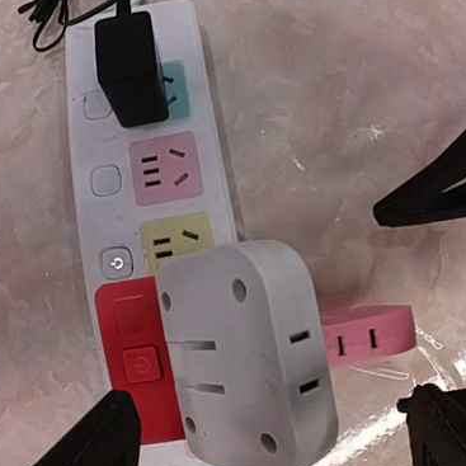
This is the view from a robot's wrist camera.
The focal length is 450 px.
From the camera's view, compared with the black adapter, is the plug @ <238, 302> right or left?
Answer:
Right.
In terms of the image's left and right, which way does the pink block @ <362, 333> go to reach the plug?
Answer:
Left.
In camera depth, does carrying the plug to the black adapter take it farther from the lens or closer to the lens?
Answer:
Farther.
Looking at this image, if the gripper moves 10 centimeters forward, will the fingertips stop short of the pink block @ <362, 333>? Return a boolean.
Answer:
False
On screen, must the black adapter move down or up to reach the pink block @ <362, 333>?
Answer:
Down.
